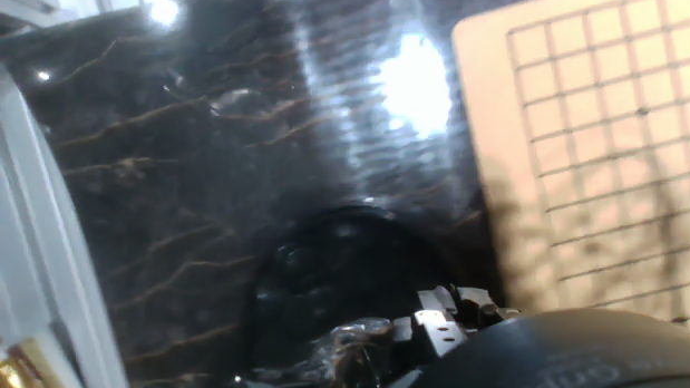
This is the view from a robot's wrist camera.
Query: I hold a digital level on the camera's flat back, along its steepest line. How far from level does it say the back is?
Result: 6 degrees
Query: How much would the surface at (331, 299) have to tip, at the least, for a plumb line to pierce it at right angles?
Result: 9 degrees
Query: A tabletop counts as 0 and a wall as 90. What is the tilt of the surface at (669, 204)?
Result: 0 degrees
